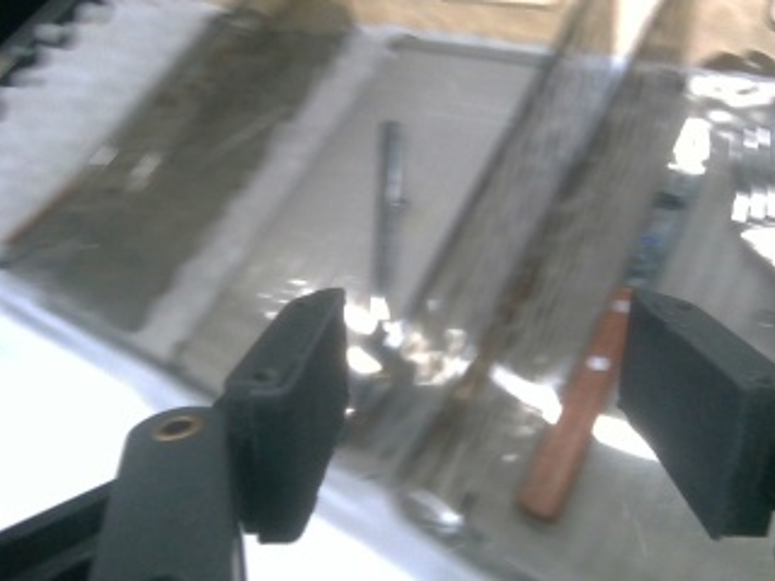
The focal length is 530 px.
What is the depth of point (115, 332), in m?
0.294
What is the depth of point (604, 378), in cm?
21.4
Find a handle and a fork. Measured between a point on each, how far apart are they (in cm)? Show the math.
Handle: at (553, 468), depth ≈ 20.1 cm
Fork: at (764, 209), depth ≈ 23.4 cm
Difference in the image plane ≈ 14.6 cm
Depth difference = 23.4 - 20.1 = 3.3 cm
Distance = sqrt(difference in the image plane^2 + depth difference^2) = sqrt(14.6^2 + 3.3^2) = 15.0 cm
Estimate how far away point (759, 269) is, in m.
0.221
